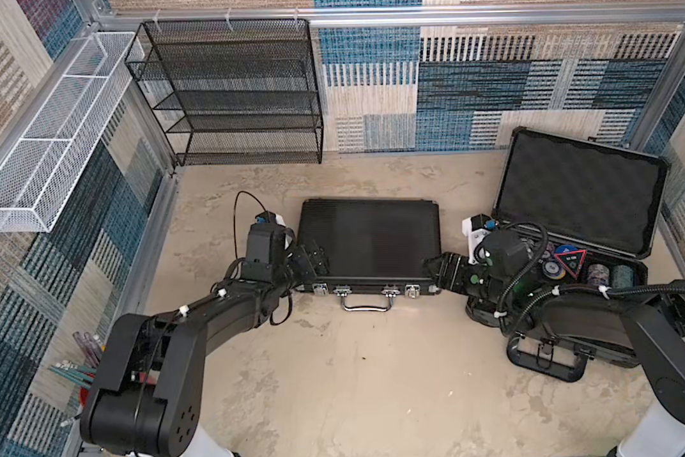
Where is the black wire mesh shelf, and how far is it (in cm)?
(223, 91), 111.8 cm
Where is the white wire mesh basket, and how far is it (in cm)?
(30, 187), 71.9 cm
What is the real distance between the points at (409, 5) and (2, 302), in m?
0.85
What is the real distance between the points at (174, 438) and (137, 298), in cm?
66.2
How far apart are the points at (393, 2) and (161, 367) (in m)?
0.77
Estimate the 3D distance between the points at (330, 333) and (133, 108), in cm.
67.1
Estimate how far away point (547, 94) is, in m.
1.16
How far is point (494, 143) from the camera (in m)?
1.26
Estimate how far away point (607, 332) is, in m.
0.58
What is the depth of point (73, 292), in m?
0.89
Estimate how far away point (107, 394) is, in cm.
47.0
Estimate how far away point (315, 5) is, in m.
0.96
